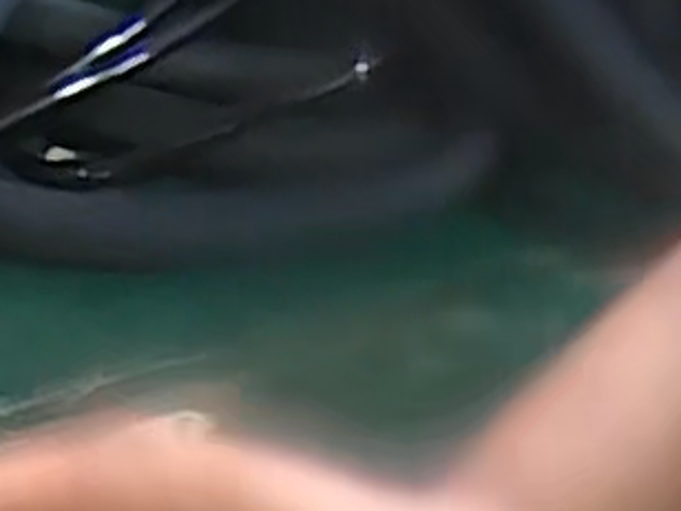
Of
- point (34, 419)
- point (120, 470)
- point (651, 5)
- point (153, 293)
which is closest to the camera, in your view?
point (120, 470)

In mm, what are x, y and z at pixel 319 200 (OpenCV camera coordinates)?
(-14, -36, 913)

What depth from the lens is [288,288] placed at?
0.920 metres

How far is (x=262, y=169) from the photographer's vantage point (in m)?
0.944

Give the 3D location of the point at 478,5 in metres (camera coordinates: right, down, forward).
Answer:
(0.123, -0.223, 1.250)

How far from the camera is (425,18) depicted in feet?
4.059

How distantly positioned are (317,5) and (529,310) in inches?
14.74

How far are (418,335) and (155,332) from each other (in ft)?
0.580

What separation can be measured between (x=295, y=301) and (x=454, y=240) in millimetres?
115

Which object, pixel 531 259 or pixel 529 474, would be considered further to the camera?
pixel 531 259

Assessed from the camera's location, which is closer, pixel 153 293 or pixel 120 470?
pixel 120 470

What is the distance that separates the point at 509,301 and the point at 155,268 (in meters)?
0.242

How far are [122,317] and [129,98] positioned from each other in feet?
0.499

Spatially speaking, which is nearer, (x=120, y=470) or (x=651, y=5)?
(x=120, y=470)

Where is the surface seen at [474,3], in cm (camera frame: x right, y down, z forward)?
(11.9, -22.4, 124.6)

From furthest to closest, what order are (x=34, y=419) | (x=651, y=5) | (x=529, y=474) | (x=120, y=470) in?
(x=651, y=5)
(x=34, y=419)
(x=529, y=474)
(x=120, y=470)

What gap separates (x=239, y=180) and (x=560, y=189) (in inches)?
8.85

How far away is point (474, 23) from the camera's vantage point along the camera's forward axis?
125.6cm

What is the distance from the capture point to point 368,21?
1.244m

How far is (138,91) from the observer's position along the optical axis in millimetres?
953

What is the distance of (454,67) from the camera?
4.202 feet

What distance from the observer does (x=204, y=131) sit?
95.0cm

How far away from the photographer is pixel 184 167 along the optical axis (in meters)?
0.946
